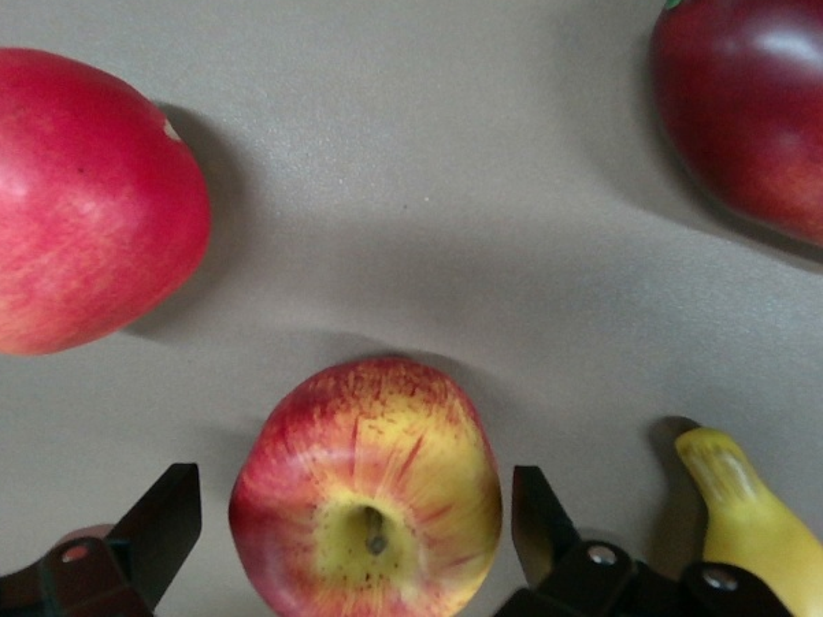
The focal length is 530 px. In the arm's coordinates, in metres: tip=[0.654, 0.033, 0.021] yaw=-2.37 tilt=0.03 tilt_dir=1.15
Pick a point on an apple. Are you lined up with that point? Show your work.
Apple: at (367, 508)
Spot straight below the gripper: (355, 495)
Error right in the picture ≈ 0.006 m
Error up in the picture ≈ 0.012 m, ignoring height (the point only appears below the landing spot because of the viewpoint)
Picture right, in the arm's axes = (cos(yaw), sin(yaw)) = (cos(-2.37), sin(-2.37)) = (-0.717, -0.697)
Picture up, in the arm's axes = (-sin(yaw), cos(yaw)) = (0.697, -0.717)
Move = error right × picture right + error up × picture up = 0.006 × (-0.717, -0.697) + 0.012 × (0.697, -0.717) = (0.004, -0.013) m
Target = tip + move = (0.654, 0.033) + (0.004, -0.013) = (0.658, 0.020) m
Distance to move = √(0.004² + (-0.013)²) = 0.014 m
Lined up (within 0.02 m)? 0.014 < 0.02, so yes
